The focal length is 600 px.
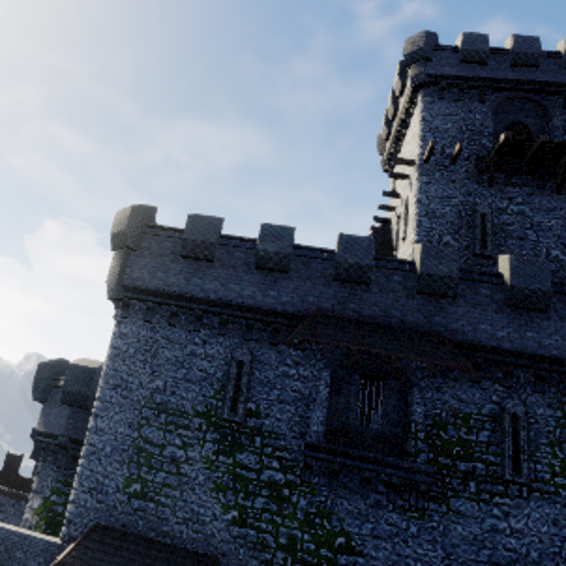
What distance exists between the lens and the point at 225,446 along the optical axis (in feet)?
73.7

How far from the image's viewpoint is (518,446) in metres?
22.8

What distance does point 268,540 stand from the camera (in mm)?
21658

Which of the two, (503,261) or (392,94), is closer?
(503,261)

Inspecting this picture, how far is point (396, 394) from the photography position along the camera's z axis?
23640 millimetres

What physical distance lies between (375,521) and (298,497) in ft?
8.21

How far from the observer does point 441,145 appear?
32.8m

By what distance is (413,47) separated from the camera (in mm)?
34165

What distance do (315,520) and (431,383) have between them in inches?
244

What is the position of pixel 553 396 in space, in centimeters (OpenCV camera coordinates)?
(881, 358, 2343)

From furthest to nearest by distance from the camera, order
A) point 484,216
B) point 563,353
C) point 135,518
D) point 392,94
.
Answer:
point 392,94
point 484,216
point 563,353
point 135,518

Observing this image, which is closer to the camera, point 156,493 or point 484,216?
point 156,493

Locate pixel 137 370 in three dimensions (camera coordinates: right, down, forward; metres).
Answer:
(-5.72, 3.29, 23.19)

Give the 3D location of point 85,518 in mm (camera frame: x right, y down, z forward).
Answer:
(-7110, 8200, 21564)

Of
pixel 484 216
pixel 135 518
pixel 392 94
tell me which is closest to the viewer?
pixel 135 518

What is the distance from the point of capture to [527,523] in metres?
22.2

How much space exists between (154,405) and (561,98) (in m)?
26.3

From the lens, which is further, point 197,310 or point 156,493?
point 197,310

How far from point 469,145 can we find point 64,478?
84.1 feet

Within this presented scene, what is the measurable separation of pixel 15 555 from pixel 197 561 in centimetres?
636

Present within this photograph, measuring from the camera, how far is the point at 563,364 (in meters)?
23.4

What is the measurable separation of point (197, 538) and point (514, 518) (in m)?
10.2

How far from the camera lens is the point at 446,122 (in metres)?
33.3
